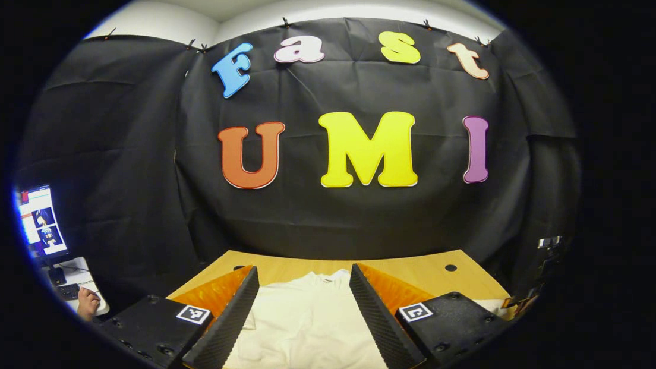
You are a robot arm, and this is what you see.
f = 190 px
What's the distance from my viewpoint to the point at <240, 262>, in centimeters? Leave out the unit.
62
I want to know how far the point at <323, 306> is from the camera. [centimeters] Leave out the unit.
39
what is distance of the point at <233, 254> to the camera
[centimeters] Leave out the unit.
68
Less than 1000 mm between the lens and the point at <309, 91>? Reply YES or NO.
YES
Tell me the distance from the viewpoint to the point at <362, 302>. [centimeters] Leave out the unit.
11
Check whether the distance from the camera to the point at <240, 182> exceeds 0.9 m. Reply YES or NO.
NO
